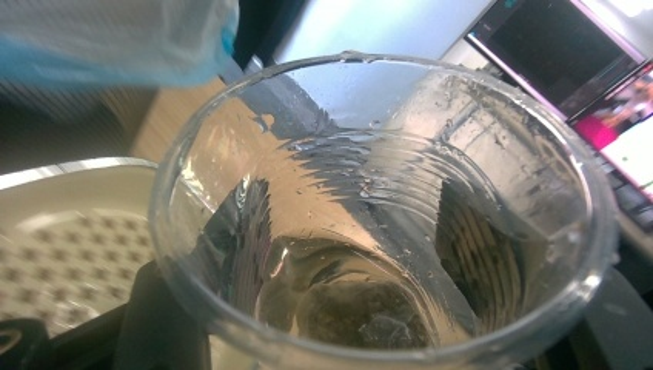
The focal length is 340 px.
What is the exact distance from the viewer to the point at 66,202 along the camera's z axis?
0.175 meters

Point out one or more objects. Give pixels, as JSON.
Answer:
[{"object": "clear cup", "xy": [385, 215]}]

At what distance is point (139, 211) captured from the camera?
0.659 feet

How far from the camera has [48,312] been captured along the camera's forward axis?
0.152m

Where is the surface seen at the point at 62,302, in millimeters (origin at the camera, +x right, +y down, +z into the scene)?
(-124, 56, 157)

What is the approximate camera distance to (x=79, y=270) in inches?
6.59

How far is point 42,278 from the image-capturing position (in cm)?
15.7

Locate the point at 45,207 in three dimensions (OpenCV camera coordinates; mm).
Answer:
(-141, 11, 167)

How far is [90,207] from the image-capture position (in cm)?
18.4

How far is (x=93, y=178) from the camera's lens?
182 millimetres

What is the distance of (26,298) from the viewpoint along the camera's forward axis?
15.0 cm
